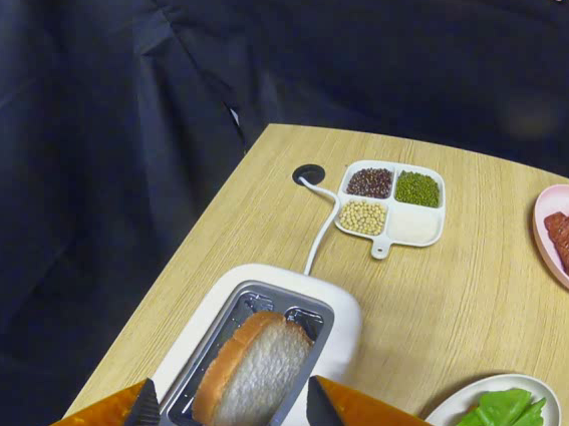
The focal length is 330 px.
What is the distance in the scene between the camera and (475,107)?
1.757 ft

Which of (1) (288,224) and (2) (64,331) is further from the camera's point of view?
(2) (64,331)

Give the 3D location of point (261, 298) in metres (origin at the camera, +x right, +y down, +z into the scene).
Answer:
(-0.016, 0.072, 0.235)

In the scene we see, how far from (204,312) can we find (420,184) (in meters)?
0.387

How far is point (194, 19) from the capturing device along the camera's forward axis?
2.245 ft

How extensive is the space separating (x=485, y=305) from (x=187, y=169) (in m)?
0.814

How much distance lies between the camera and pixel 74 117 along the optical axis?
0.620 metres

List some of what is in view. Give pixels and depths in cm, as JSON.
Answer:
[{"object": "white four-part dish", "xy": [427, 230], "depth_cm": 41.9}, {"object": "white toaster", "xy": [341, 318], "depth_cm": 20.6}, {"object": "white plate", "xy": [467, 398], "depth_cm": 25.1}]

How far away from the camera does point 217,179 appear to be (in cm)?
98.3

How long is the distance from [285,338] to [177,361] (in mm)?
95

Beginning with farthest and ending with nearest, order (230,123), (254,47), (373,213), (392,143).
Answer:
(230,123) → (254,47) → (392,143) → (373,213)

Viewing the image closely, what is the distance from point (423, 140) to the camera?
686mm

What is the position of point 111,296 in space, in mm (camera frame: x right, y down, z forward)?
(-489, 267, 818)

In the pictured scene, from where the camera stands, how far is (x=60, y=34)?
508 millimetres

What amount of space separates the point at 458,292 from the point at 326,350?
25.4 cm

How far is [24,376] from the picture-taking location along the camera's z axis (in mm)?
556

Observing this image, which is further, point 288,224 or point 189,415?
point 288,224

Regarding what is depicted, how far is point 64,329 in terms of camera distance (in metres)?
0.685
